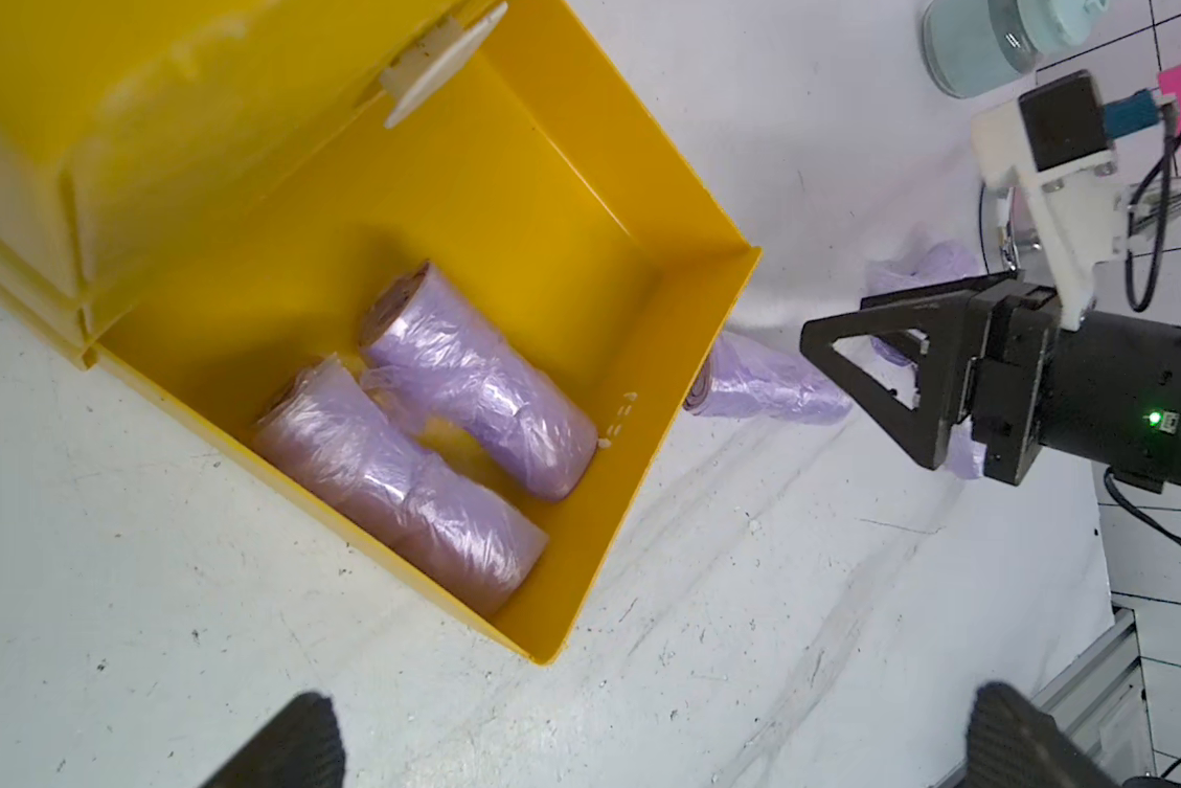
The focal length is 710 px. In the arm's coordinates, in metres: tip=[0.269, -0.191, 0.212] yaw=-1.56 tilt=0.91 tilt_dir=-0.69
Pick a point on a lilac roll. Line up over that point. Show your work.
Lilac roll: pixel (326, 436)
Spot straight below the gripper: (275, 556)
Offset right in the picture ≈ 0.003 m
Offset up in the picture ≈ 0.038 m
Picture right, in the arm's axes = (cos(yaw), sin(yaw)) = (cos(-1.56), sin(-1.56)) = (0.011, -1.000)
Picture up, in the arm's axes = (-sin(yaw), cos(yaw)) = (1.000, 0.011)
Move = offset right × picture right + offset up × picture up = 0.003 × (0.011, -1.000) + 0.038 × (1.000, 0.011) = (0.038, -0.003) m
New position = tip + move = (0.269, -0.191) + (0.038, -0.003) = (0.307, -0.194) m
Distance to move = √(0.038² + (-0.003)²) = 0.038 m
Lined up before moving (within 0.02 m)? 0.038 ≥ 0.02, so no
